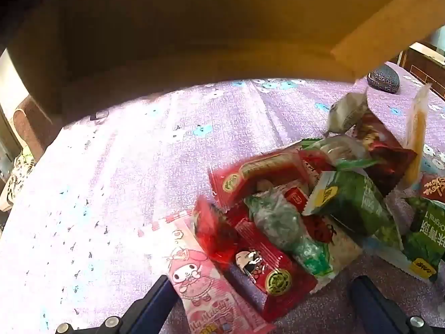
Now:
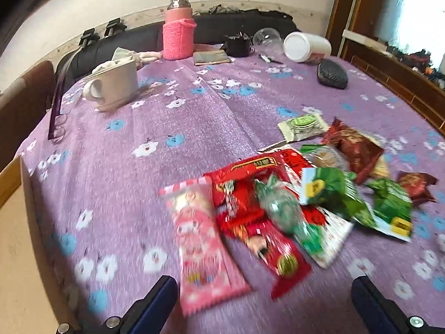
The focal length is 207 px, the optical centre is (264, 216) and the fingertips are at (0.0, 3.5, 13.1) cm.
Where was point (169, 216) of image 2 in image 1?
[176, 203]
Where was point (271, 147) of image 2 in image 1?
[296, 144]
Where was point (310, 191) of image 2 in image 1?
[320, 200]
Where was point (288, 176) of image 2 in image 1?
[309, 177]
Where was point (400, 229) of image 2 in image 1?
[421, 270]
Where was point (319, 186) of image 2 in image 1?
[331, 193]
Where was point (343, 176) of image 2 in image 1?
[363, 183]
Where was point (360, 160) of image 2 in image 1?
[389, 164]
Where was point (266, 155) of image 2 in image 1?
[284, 152]
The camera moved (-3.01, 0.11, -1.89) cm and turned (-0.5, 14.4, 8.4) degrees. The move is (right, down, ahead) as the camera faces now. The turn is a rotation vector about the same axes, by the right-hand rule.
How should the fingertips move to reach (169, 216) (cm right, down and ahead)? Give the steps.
Same point in image 1: (176, 203)
Lens distortion: small
With the camera's turn undone = (176, 203) rotated by (0.5, -14.4, -8.4) degrees = (104, 218)
Disparity in x = 104 − 169 = -65 px
Pixels from centre = 104 − 264 = -160 px
Depth = (focal length × move right − pixels from centre × move ahead) / disparity = (207 × (-3.01) − (-160) × (-1.89)) / (-65) = (-623.07 − 302.4) / (-65) = -925.47 / (-65) = 14.2 cm
Right of the camera ≈ -7.0 cm
Down from the camera ≈ 0.0 cm
Offset = (right, down, depth) − fingertips = (-7.0, 0.0, 14.2) − (0.0, 3.5, 13.1) = (-7.0, -3.5, 1.1) cm
If I closed now, would that point be between the fingertips? no
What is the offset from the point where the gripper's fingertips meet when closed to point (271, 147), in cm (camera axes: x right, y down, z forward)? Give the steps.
Same point in image 1: (296, 144)
Lens distortion: small
With the camera's turn undone = (296, 144) rotated by (0.5, -14.4, -8.4) degrees = (233, 142)
Disparity in x = 233 − 271 = -38 px
Pixels from centre = 233 − 264 = -31 px
Depth = (focal length × move right − pixels from centre × move ahead) / disparity = (207 × (-3.01) − (-31) × (-1.89)) / (-38) = (-623.07 − 58.59) / (-38) = -681.66 / (-38) = 17.9 cm
Right of the camera ≈ 0.6 cm
Down from the camera ≈ -6.2 cm
Offset = (right, down, depth) − fingertips = (0.6, -6.2, 17.9) − (0.0, 3.5, 13.1) = (0.6, -9.7, 4.8) cm
If I closed now, would that point be between the fingertips? no
